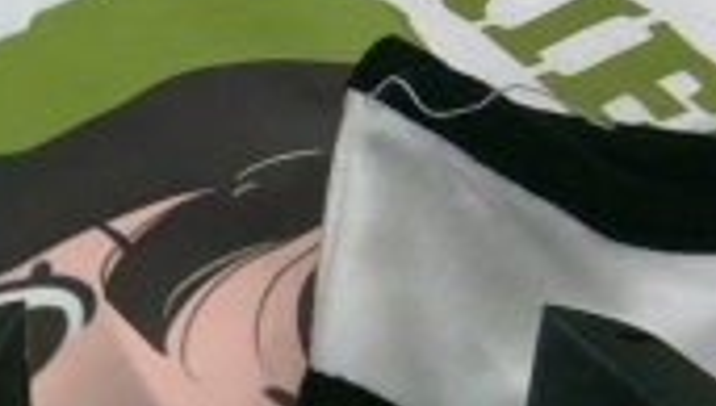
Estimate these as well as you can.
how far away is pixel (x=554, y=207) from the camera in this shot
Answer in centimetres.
It's roughly 11.8 centimetres from the lens.
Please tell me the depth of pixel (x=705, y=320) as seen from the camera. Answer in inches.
I'd estimate 4.5 inches.
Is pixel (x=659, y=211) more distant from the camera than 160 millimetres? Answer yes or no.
no
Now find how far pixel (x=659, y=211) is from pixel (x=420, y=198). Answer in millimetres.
33 millimetres
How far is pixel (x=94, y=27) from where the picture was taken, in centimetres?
Depth: 16.2 centimetres.
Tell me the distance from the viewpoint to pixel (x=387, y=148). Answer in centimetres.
Somewhere near 11.2 centimetres.
